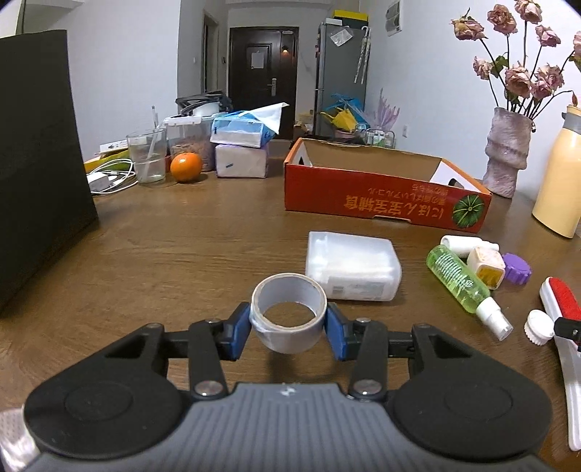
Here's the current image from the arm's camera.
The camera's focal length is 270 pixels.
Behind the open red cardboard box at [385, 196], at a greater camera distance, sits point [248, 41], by 327.8 cm.
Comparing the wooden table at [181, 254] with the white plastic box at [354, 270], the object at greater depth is the wooden table.
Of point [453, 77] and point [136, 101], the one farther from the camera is point [136, 101].
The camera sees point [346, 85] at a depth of 264.8 cm.
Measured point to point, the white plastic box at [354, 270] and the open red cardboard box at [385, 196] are 18.4 cm apart.
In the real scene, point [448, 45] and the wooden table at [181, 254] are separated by 168.9 cm, point to point.
